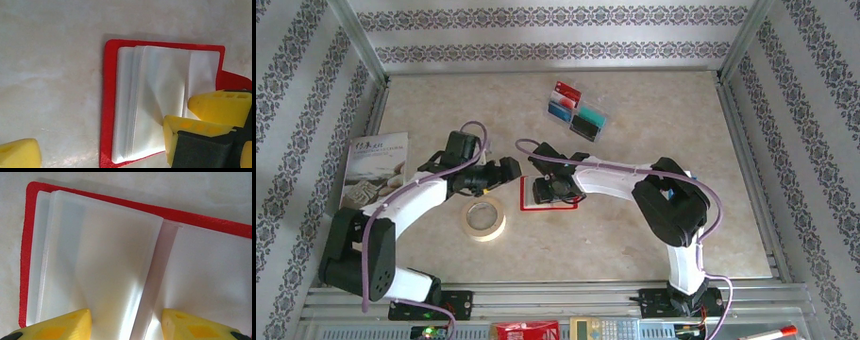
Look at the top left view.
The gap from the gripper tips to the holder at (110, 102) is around eight centimetres.
